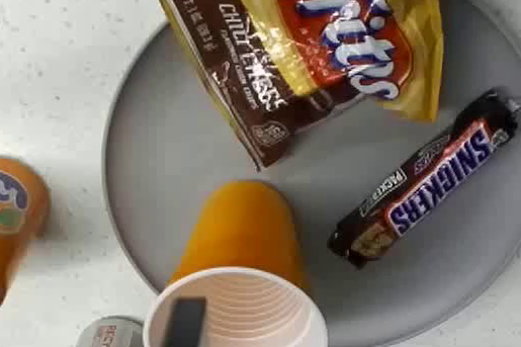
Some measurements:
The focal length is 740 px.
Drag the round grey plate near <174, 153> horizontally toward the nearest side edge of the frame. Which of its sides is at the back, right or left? right
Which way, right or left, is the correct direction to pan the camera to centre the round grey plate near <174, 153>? left
